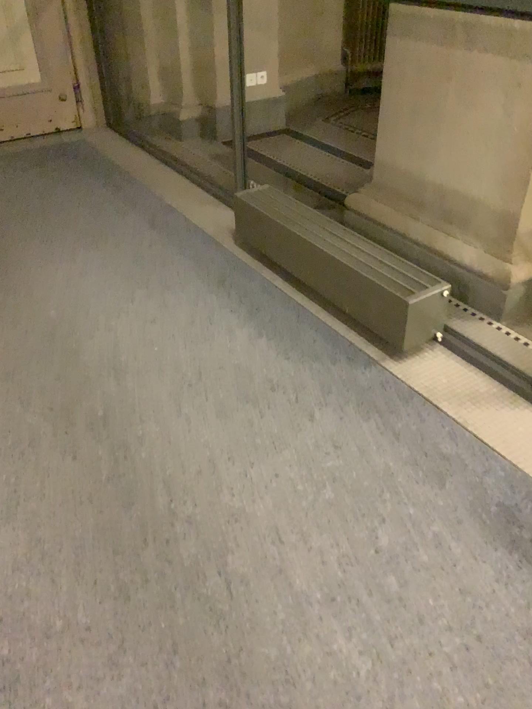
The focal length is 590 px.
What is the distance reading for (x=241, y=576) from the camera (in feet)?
4.82

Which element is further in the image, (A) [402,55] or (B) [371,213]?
(B) [371,213]

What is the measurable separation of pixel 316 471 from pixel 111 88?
12.9 ft

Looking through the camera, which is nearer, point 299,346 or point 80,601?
point 80,601

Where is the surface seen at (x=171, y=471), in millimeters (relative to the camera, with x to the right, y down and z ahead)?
(-278, 370, 1753)

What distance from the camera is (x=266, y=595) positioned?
143 cm

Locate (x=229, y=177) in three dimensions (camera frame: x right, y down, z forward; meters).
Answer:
(-0.19, -0.92, 3.19)

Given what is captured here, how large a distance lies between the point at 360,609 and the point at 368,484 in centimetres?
38

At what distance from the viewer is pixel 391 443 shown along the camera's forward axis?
1.84 meters

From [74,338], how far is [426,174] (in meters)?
1.66

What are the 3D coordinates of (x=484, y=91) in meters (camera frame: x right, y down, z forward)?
(0.83, -0.96, 2.21)

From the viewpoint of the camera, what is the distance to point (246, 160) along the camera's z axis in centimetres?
392

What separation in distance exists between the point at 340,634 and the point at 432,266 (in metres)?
1.69

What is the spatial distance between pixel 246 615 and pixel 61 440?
838 millimetres

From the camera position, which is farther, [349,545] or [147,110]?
[147,110]

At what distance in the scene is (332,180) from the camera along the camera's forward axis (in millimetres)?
3719

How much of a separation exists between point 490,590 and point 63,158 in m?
3.88

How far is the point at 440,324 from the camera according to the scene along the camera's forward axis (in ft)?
7.23

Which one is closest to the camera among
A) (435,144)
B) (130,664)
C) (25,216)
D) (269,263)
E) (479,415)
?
(130,664)

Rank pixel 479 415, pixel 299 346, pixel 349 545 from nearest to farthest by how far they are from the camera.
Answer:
pixel 349 545 < pixel 479 415 < pixel 299 346

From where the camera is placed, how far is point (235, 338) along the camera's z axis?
2312mm

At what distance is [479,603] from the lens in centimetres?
140

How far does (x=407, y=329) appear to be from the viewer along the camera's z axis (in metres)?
2.09
